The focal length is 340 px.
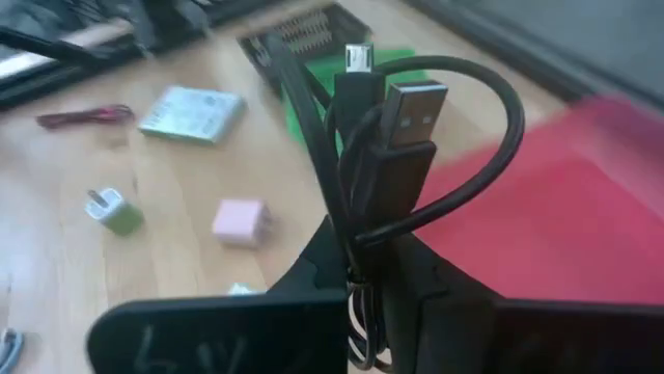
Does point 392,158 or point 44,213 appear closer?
point 392,158

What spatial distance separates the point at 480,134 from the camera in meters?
0.37

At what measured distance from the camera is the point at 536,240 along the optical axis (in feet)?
0.95

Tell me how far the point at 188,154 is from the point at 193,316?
423 millimetres

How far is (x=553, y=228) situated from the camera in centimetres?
29.5

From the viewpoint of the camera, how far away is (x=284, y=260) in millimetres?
314

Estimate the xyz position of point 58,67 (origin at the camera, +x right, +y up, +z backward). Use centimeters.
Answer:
(-45.3, 19.7, -55.5)

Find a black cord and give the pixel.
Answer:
(386, 156)

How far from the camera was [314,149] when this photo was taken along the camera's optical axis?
0.08 metres

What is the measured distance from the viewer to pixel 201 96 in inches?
18.27

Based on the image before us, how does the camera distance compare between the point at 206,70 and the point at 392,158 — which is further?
the point at 206,70

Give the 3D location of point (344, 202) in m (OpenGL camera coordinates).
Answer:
(0.003, -0.004, -0.082)

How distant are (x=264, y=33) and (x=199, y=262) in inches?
12.84

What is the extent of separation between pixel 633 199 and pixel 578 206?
0.05 m

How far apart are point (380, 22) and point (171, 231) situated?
44.3 cm

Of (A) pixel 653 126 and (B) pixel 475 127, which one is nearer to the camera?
(A) pixel 653 126

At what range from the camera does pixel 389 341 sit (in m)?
0.08

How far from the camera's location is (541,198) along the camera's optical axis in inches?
12.35
